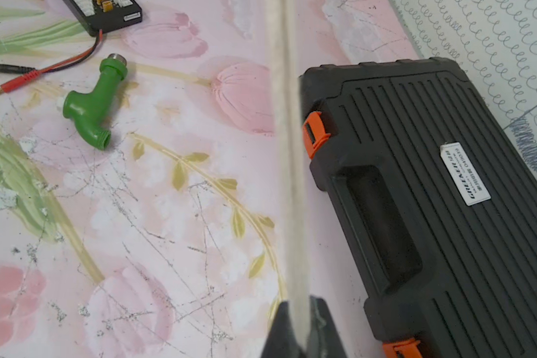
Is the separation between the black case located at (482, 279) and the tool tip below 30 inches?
Yes
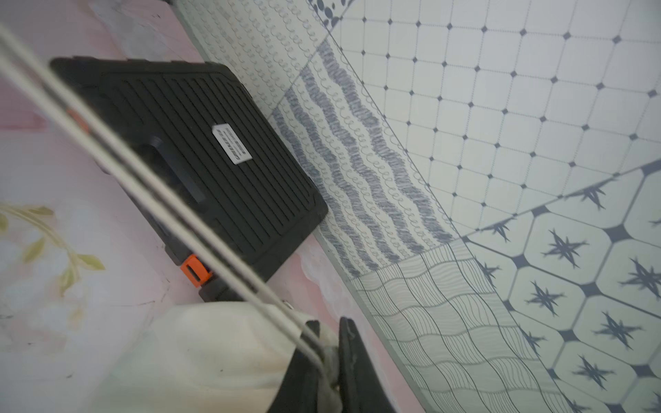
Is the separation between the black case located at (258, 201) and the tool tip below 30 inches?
Yes
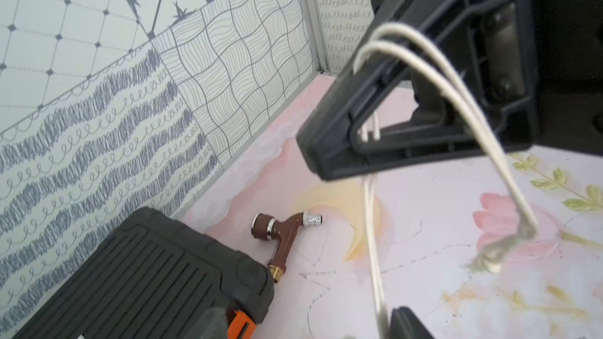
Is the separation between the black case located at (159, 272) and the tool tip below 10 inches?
No
